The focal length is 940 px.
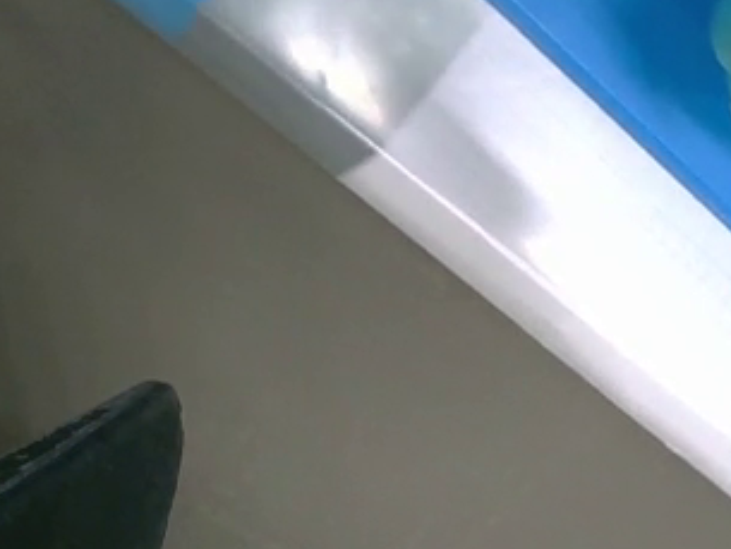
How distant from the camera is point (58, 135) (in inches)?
7.78

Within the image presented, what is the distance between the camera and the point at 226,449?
0.758 ft

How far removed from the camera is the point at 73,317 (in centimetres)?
21.4

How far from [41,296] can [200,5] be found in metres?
0.076

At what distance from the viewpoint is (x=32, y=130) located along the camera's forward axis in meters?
0.197

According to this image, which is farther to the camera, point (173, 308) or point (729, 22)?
point (173, 308)

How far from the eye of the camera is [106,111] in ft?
0.643

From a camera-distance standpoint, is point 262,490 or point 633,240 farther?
point 262,490

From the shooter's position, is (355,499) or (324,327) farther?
(355,499)

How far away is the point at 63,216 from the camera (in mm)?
205

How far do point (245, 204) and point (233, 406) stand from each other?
0.050 meters

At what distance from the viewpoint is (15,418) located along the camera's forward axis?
0.224 metres

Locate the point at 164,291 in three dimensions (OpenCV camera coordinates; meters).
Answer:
(-0.044, 0.004, 0.213)

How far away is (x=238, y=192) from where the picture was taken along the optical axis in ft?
0.672

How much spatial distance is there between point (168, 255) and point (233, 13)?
0.192 feet

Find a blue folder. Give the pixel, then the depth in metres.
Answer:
[641,46], 0.185 metres

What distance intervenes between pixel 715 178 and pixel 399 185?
7.0 centimetres

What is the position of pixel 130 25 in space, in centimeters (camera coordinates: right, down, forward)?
(-4.5, -4.9, 18.9)
